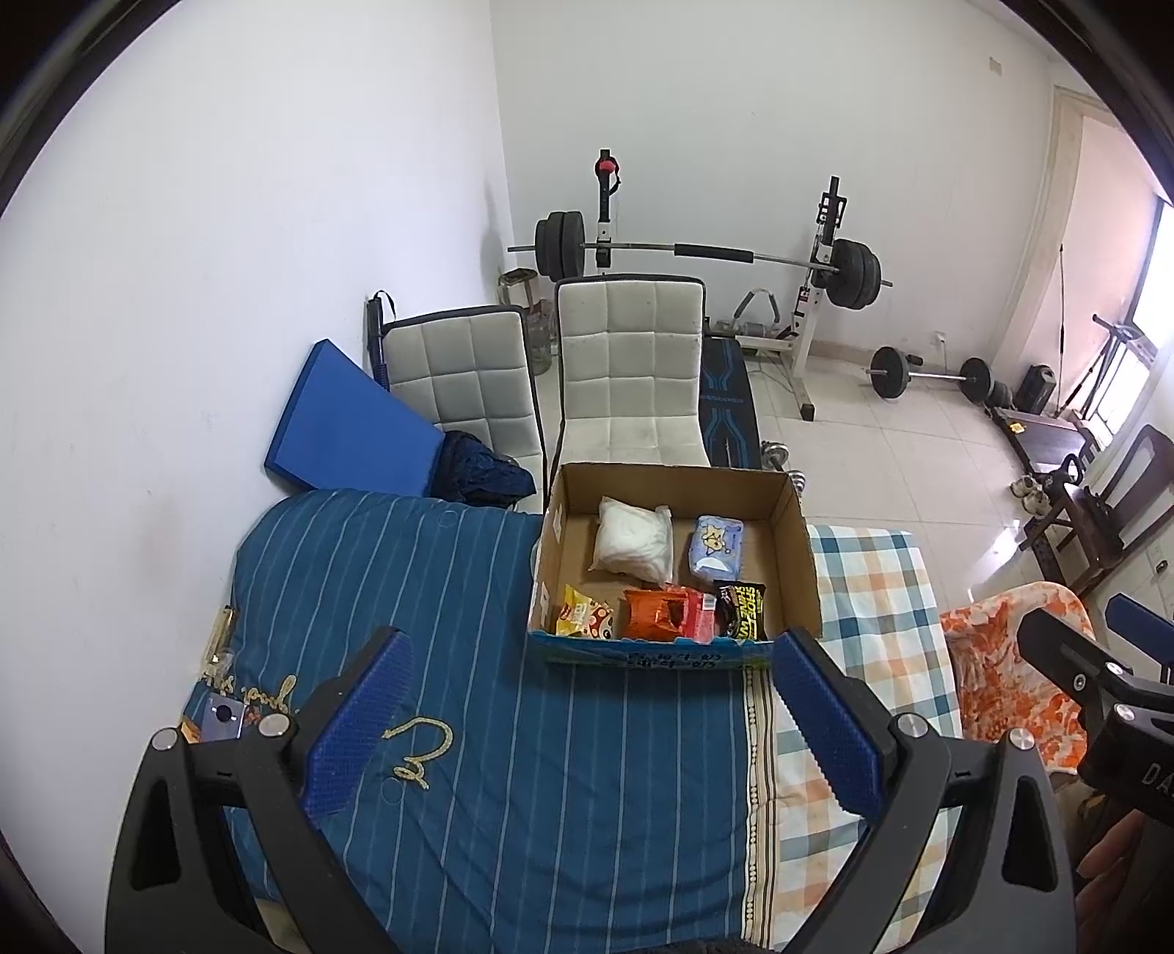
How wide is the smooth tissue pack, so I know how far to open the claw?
The smooth tissue pack: about 3.0in.
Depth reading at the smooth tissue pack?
Looks like 23.5in.
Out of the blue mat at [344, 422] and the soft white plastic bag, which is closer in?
The closer one is the soft white plastic bag.
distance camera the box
The depth is 21.4in.
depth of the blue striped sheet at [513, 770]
17.8in, roughly.
